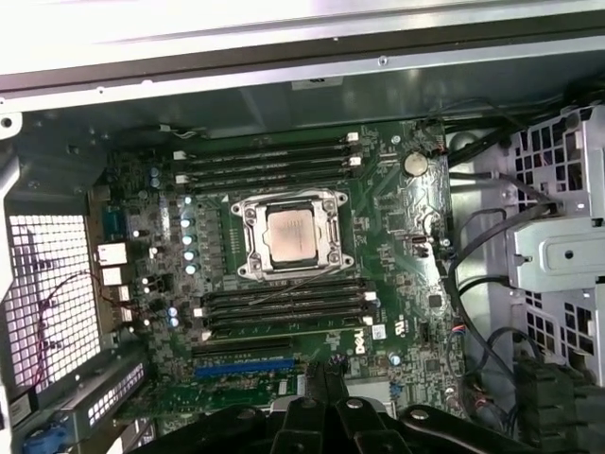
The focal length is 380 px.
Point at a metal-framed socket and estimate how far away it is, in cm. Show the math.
Position in the image: (291, 235)
Endpoints: (245, 239), (339, 230)
Size in the image = sqrt((339 - 245)^2 + (239 - 230)^2) = 94 px
Actual size: about 8.3 cm
Depth = focal length * actual size / size in the image = 380 * 8.3 / 94 = 33.6 cm
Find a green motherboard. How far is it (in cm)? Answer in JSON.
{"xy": [397, 237], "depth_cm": 33.5}
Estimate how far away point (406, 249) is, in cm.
33.5
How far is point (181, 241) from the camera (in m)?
0.336
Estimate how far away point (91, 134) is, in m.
0.264
